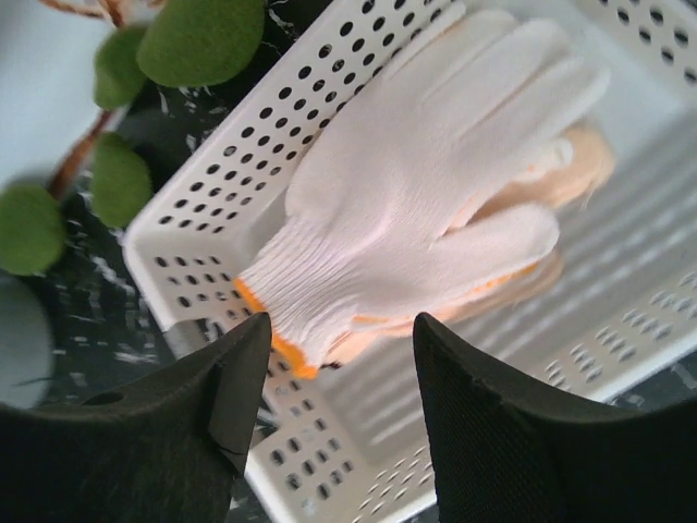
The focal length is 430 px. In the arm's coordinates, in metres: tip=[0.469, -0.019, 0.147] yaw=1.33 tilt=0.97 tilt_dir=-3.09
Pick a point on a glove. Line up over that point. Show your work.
Glove: at (482, 87)
Where the gripper would land: (407, 309)
Gap right in the picture ≈ 0.041 m
Gap up in the picture ≈ 0.115 m
Picture right, in the arm's axes = (cos(yaw), sin(yaw)) = (cos(1.33), sin(1.33)) = (0.238, 0.971)
Picture up, in the arm's axes = (-sin(yaw), cos(yaw)) = (-0.971, 0.238)
Move = gap right · picture right + gap up · picture up = 0.041 · (0.238, 0.971) + 0.115 · (-0.971, 0.238) = (-0.102, 0.067) m
Target = tip + move = (0.469, -0.019) + (-0.102, 0.067) = (0.367, 0.048) m
Distance to move = √((-0.102)² + 0.067²) = 0.122 m
Lined up to begin with (within 0.02 m)? 0.122 ≥ 0.02, so no
